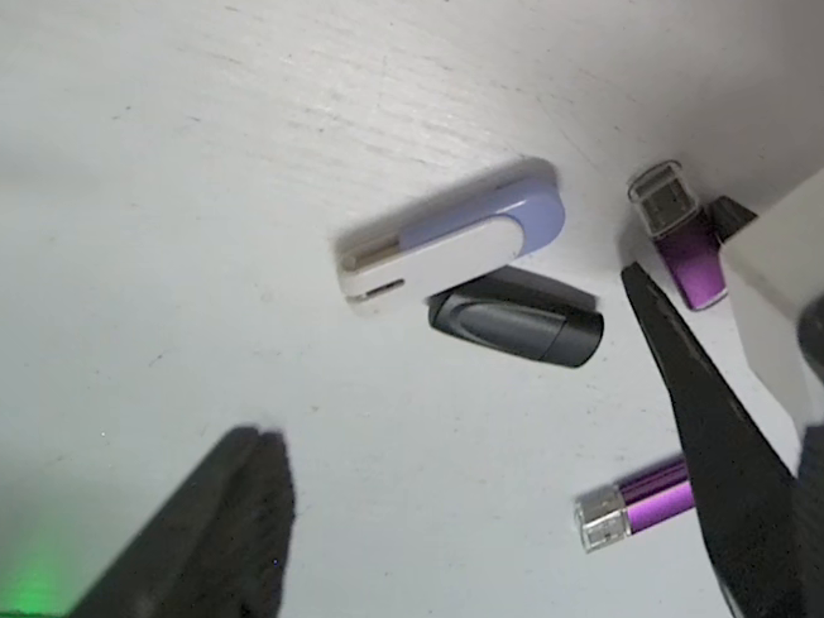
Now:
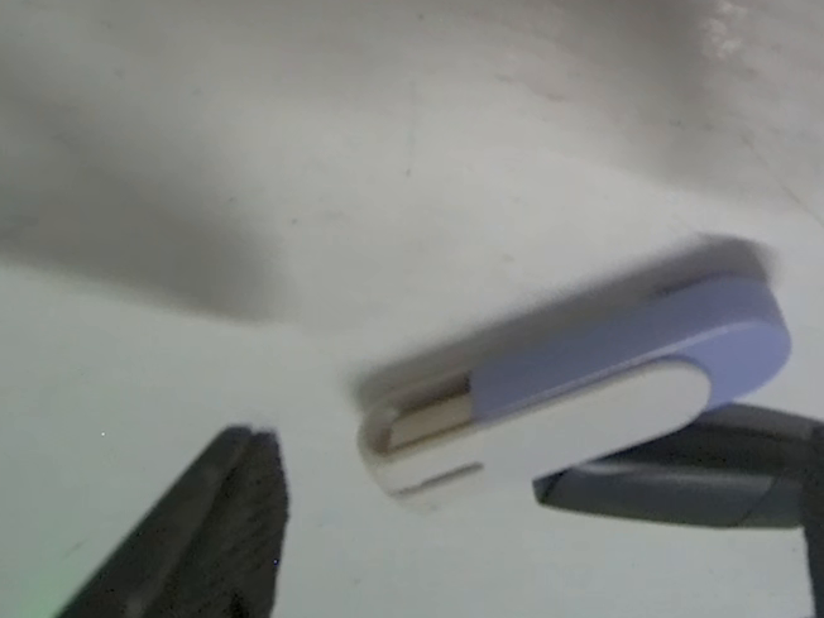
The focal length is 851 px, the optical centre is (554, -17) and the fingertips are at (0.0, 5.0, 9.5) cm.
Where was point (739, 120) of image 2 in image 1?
[534, 89]
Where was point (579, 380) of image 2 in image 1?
[456, 228]
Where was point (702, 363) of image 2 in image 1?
[518, 220]
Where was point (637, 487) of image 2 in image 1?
[488, 321]
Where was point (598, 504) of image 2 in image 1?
[467, 333]
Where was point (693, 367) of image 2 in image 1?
[514, 221]
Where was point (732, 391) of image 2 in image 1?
[534, 244]
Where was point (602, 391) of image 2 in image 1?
[466, 231]
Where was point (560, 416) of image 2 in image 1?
[445, 248]
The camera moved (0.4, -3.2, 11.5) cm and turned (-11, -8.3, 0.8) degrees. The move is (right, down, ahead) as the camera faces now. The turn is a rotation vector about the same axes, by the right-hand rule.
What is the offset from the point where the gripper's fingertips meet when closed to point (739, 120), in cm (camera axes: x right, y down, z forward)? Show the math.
In image 1: (534, 89)
Lens distortion: small
Corrected for the turn = (534, 89) rotated by (11, 8.3, -0.8) degrees = (658, -76)
Disparity in y = -76 − 120 = -196 px
Pixels from centre = -76 − (-17) = -59 px
Depth = (focal length × move down − pixels from centre × move ahead) ÷ disparity = (851 × (-3.2) − (-59) × 11.5) ÷ (-196) = (-2723.2 − (-678.5)) ÷ (-196) = -2044.7 ÷ (-196) = 10.4 cm
Right of the camera = (x − centre x) × depth ÷ focal length = (739 − 554) × 10.4 ÷ 851 = 2.3 cm
Down from the camera = (y − centre y) × depth ÷ focal length = (120 − (-17)) × 10.4 ÷ 851 = 1.7 cm
Offset = (right, down, depth) − fingertips = (2.3, 1.7, 10.4) − (0.0, 5.0, 9.5) = (2.3, -3.3, 0.9) cm
Between the fingers? no
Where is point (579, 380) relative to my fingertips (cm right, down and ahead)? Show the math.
In image 1: (456, 228)
Lens distortion: small
Corrected for the turn = (456, 228) rotated by (11, 8.3, -0.8) degrees = (584, 58)
Disparity in y = 58 − 380 = -322 px
Pixels from centre = 58 − (-17) = 75 px
Depth = (focal length × move down − pixels from centre × move ahead) ÷ disparity = (851 × (-3.2) − 75 × 11.5) ÷ (-322) = (-2723.2 − 862.5) ÷ (-322) = -3585.7 ÷ (-322) = 11.1 cm
Right of the camera ≈ 0.3 cm
Down from the camera ≈ 4.9 cm
Offset = (right, down, depth) − fingertips = (0.3, 4.9, 11.1) − (0.0, 5.0, 9.5) = (0.3, -0.1, 1.6) cm
Between the fingers? maybe
